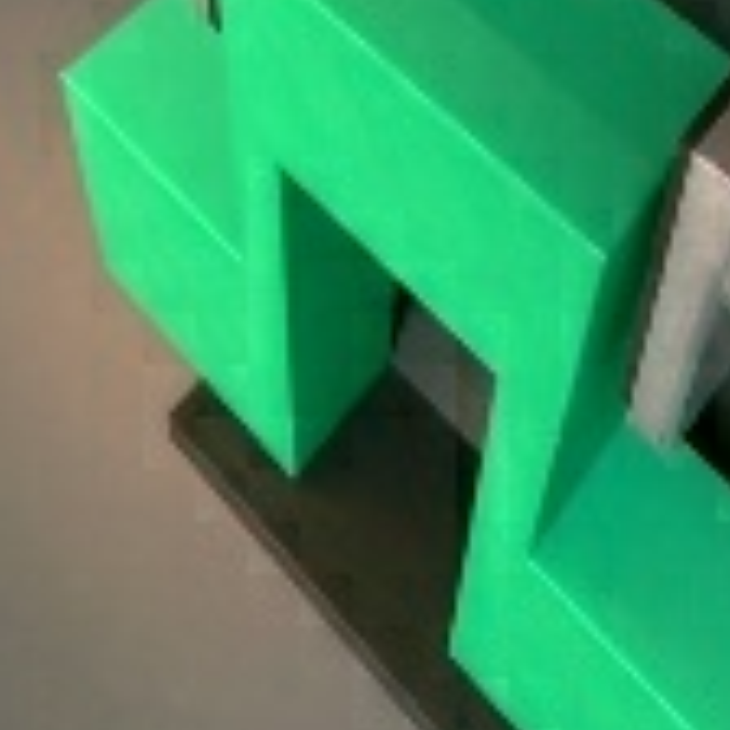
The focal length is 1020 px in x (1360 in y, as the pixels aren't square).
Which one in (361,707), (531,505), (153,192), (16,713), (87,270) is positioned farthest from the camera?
(16,713)

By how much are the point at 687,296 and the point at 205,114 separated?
0.11m

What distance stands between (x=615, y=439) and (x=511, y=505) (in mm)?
25

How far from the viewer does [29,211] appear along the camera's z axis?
0.28 meters

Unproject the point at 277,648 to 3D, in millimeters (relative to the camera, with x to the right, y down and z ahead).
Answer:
(-21, 52, 251)

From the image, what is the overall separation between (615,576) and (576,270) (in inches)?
2.06

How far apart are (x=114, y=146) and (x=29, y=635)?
14.7 cm

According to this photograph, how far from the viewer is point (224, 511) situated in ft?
0.84

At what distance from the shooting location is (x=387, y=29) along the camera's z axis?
12.6cm

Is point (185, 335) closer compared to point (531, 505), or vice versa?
point (531, 505)

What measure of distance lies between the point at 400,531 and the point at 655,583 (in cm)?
6.1

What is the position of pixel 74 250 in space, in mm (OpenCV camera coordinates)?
(-78, -23, 275)

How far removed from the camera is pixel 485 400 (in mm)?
209

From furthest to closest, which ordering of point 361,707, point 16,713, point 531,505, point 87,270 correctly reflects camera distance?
point 16,713
point 87,270
point 361,707
point 531,505

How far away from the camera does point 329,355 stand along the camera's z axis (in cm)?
19.7

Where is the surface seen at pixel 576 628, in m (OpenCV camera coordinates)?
(0.032, 0.030, 0.153)

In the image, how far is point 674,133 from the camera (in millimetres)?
119

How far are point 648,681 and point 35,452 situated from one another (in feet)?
0.65

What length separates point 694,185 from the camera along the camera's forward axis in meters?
0.10

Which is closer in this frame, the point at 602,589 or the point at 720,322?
the point at 720,322

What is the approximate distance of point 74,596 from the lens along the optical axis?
0.29 metres

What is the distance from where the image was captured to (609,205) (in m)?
0.11

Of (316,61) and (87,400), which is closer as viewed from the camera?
(316,61)
